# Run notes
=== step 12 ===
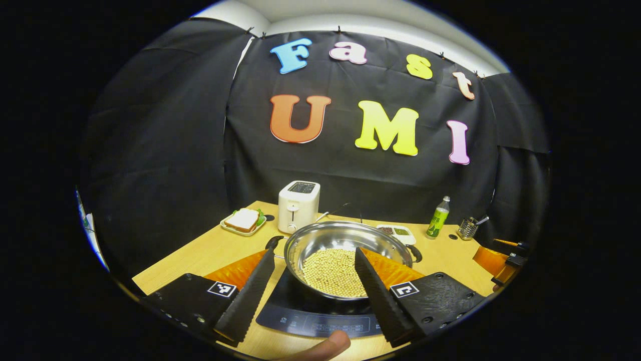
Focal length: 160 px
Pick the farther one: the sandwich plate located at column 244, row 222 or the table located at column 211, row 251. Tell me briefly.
That's the sandwich plate.
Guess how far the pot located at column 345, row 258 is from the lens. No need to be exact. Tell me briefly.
The depth is 335 millimetres.
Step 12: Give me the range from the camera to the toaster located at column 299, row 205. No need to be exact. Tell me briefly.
Approximately 482 millimetres.
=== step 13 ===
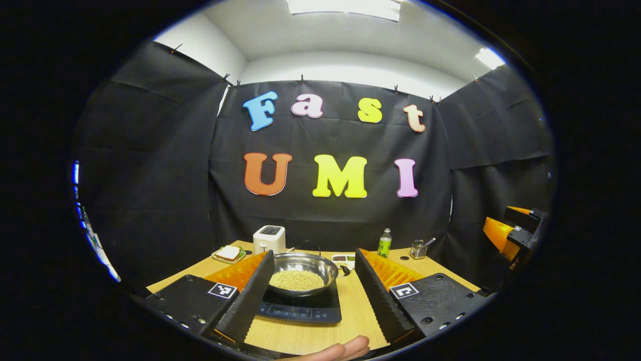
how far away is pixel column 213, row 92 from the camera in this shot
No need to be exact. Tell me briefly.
I'd say 762 millimetres.
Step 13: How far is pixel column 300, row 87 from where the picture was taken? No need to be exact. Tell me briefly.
Close to 988 millimetres.
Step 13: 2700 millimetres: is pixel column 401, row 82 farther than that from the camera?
no
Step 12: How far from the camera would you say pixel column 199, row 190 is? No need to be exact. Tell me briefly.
I'd say 587 millimetres.
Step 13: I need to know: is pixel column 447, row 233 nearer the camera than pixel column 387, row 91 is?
yes
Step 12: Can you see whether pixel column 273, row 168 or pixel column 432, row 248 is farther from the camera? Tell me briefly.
I'd go with pixel column 273, row 168.
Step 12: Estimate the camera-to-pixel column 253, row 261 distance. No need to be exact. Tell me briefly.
It's roughly 105 millimetres from the lens.
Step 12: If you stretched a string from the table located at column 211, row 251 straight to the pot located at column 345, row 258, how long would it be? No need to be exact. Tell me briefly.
Looks like 356 millimetres.
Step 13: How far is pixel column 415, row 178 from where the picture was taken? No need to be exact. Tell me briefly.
Close to 953 millimetres.
